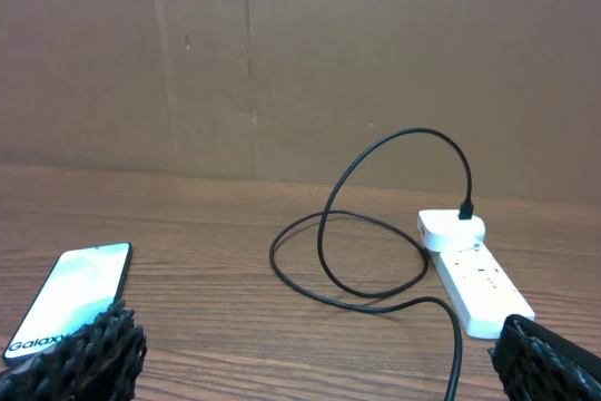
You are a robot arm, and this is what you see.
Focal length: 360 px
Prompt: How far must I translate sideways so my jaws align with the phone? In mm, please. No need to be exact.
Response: 247 left

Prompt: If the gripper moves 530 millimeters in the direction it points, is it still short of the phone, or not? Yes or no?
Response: no

